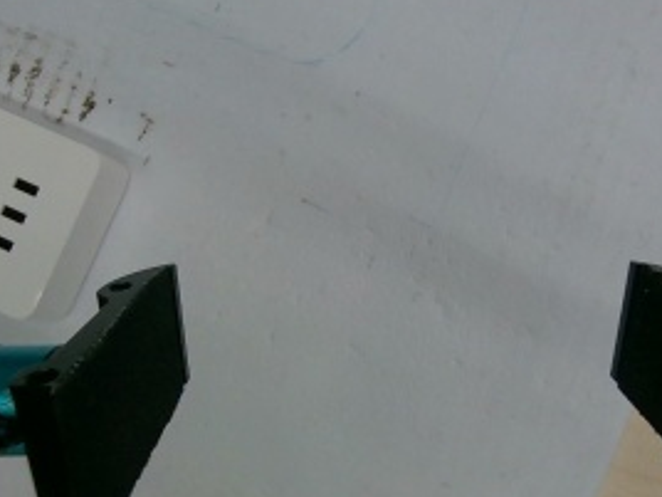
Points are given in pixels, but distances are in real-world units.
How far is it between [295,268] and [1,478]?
0.597ft

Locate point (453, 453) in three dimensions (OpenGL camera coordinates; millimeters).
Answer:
(58, -98, -251)

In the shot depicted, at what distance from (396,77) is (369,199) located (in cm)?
6.3

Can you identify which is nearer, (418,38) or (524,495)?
(524,495)

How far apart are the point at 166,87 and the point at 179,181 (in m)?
0.050

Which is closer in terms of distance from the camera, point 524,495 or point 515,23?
point 524,495

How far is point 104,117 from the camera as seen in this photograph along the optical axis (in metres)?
0.283

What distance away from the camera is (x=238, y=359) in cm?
26.5

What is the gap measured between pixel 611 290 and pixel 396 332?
10.4 cm

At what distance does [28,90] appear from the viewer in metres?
0.287

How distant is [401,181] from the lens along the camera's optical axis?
0.266 meters

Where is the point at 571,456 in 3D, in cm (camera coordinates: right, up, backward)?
(11.3, -9.8, -24.6)

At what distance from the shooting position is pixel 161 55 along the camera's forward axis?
28.4cm

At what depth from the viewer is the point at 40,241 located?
0.248 meters

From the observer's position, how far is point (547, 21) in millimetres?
268

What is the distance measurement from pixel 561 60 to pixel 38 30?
0.272m

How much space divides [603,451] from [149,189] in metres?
0.256

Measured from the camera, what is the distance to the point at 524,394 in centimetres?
25.1

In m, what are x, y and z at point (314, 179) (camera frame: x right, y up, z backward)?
(-0.008, 0.034, -0.270)

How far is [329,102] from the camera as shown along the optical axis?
274 millimetres

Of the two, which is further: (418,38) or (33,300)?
(418,38)
